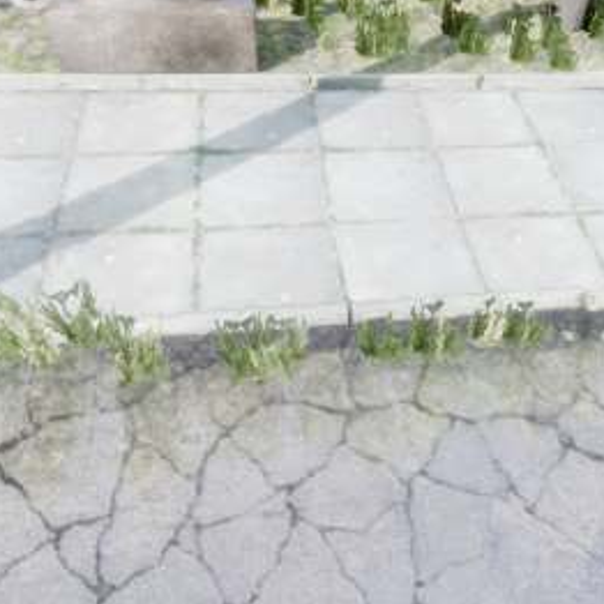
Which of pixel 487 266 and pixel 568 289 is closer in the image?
pixel 568 289

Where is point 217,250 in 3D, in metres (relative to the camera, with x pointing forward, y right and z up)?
(5.53, -0.56, 0.37)

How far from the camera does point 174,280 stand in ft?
17.4

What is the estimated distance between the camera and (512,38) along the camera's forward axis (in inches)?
292

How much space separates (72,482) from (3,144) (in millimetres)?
3400

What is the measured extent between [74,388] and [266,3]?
5.42 meters

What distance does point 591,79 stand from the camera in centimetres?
717

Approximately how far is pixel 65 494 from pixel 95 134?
136 inches

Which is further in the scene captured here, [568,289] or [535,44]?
[535,44]

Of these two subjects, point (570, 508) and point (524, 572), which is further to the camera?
point (570, 508)

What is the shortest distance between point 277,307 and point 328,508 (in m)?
1.43

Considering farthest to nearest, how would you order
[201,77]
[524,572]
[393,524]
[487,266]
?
[201,77]
[487,266]
[393,524]
[524,572]

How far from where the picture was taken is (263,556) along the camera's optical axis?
3.84 metres

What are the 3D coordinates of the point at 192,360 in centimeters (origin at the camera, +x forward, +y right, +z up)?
(479, -64, -37)

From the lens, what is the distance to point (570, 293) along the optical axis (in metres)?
4.93

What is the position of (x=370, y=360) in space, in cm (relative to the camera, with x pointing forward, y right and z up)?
(474, 46, -38)

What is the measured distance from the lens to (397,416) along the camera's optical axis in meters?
4.42

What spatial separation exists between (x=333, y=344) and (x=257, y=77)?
3272 mm

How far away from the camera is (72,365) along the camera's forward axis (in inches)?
189

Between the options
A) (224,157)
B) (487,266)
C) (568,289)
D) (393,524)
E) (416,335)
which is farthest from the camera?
(224,157)

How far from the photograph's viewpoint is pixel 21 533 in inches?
158

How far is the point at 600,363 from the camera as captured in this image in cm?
466

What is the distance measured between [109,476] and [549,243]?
352 cm
